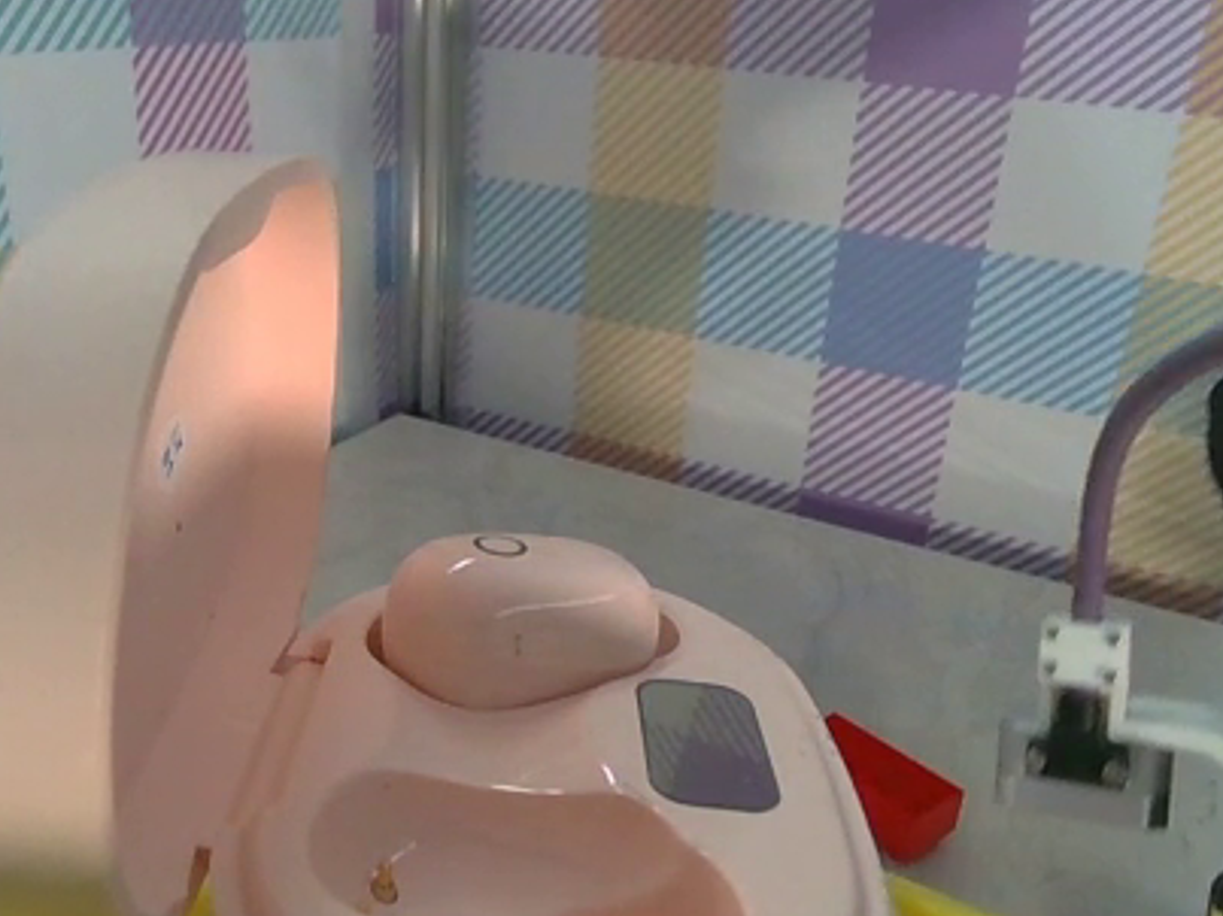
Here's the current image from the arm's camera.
Using a camera frame where z increases straight out from the lens, is the z value of the lid larger than that of the small pale pink plastic earbud @ (496, 623)? No
With a depth crop keeping only points closer than some threshold, which of the small pale pink plastic earbud @ (496, 623) or the lid could be kept while the other is removed? The lid
To make the lid bump the small pale pink plastic earbud @ (496, 623) by a sideways shove, should the shove go rightward or leftward, as the camera sees it? Rightward
For a grab at the centre of this view, which way would the grab be too far relative to the lid, right or left? Right
